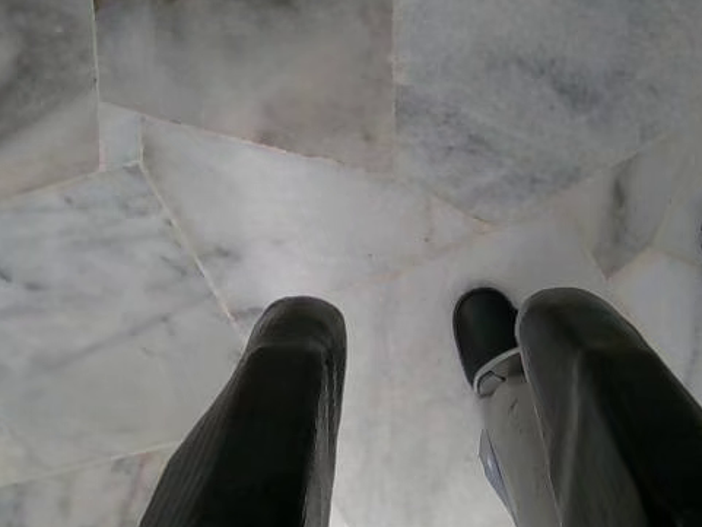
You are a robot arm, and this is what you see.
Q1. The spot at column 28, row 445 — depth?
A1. 717 mm.

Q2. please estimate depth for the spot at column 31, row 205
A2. 680 mm.

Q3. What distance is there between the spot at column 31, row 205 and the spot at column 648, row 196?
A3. 665 mm.

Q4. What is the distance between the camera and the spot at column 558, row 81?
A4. 593 mm.

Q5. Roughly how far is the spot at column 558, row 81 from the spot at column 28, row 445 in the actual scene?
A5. 726 mm.

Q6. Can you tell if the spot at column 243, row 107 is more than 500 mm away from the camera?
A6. Yes.

